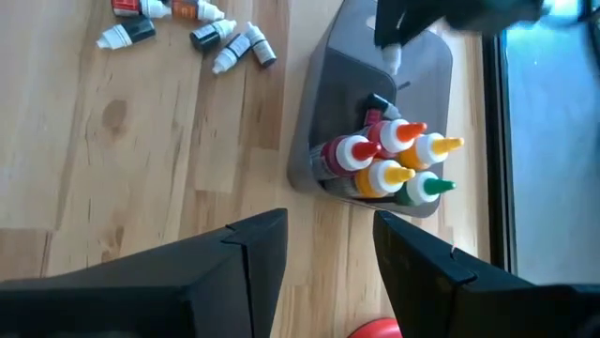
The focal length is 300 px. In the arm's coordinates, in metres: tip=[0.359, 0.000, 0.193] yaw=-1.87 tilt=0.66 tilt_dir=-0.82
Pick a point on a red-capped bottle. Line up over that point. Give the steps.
Red-capped bottle: pixel (342, 156)
Going straight down, the gripper lands at: (242, 226)
Offset right in the image ~ 0.059 m
Offset up in the image ~ 0.053 m
Image right, in the arm's axes = (cos(yaw), sin(yaw)) = (cos(-1.87), sin(-1.87)) = (-0.295, -0.956)
Image up, in the arm's axes = (-sin(yaw), cos(yaw)) = (0.956, -0.295)
Move = offset right * image right + offset up * image up = 0.059 * (-0.295, -0.956) + 0.053 * (0.956, -0.295) = (0.033, -0.072) m
New position = tip + move = (0.359, 0.000) + (0.033, -0.072) = (0.392, -0.072) m
Length of the move = sqrt(0.033**2 + (-0.072)**2) = 0.079 m
Lined up before the move (within 0.02 m)? 0.079 >= 0.02, so no
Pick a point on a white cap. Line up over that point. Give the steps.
White cap: pixel (213, 17)
Going straight down, the gripper lands at: (242, 226)
Offset right in the image ~ -0.041 m
Offset up in the image ~ 0.202 m
Image right, in the arm's axes = (cos(yaw), sin(yaw)) = (cos(-1.87), sin(-1.87)) = (-0.295, -0.956)
Image up, in the arm's axes = (-sin(yaw), cos(yaw)) = (0.956, -0.295)
Move = offset right * image right + offset up * image up = -0.041 * (-0.295, -0.956) + 0.202 * (0.956, -0.295) = (0.205, -0.020) m
New position = tip + move = (0.359, 0.000) + (0.205, -0.020) = (0.564, -0.020) m
Length of the move = sqrt(0.205**2 + (-0.020)**2) = 0.206 m
Lined up before the move (within 0.02 m)? 0.206 >= 0.02, so no
